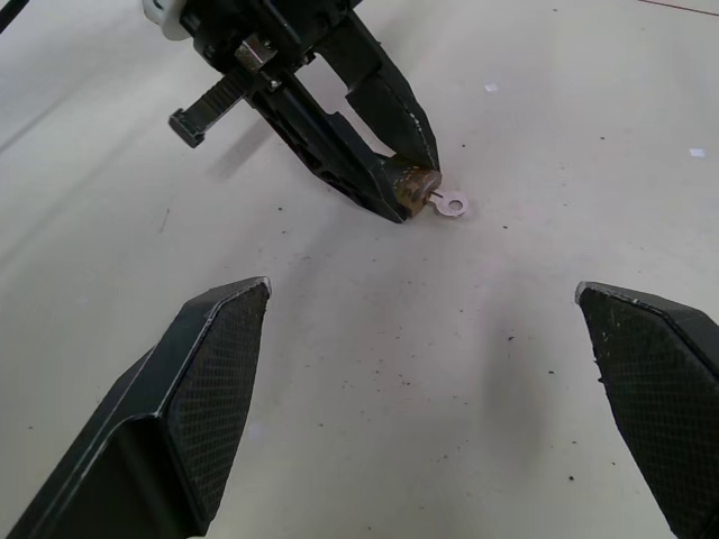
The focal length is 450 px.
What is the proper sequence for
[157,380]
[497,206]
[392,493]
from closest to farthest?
[157,380]
[392,493]
[497,206]

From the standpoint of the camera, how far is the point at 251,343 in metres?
0.089

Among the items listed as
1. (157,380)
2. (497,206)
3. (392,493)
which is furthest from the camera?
(497,206)

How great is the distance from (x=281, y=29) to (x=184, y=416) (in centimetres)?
11.7

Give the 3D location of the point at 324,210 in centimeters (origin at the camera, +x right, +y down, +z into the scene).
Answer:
(-1.2, -2.3, 17.9)

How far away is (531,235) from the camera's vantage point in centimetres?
16.2

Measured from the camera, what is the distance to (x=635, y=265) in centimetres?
15.0

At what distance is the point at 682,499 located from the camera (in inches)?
2.63

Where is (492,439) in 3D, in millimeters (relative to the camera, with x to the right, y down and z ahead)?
(40, 49, 127)

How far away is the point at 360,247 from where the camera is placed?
16.8 cm

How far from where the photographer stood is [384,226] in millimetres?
172

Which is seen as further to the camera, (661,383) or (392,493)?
(392,493)

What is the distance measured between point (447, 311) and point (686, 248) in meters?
0.085

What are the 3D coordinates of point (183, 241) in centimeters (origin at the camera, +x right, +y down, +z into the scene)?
(-7.0, -1.1, 18.1)

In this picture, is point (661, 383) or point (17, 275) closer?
point (661, 383)

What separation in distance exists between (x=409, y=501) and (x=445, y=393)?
32 millimetres

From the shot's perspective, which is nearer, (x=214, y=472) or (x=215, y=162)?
(x=214, y=472)

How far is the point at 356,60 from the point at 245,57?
4.4 centimetres

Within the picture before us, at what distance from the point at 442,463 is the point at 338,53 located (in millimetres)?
144

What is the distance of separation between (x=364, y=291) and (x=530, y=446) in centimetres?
7.1

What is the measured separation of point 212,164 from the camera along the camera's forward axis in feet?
0.657

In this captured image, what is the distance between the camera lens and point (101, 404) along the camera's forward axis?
6.0cm

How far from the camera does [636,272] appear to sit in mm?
148
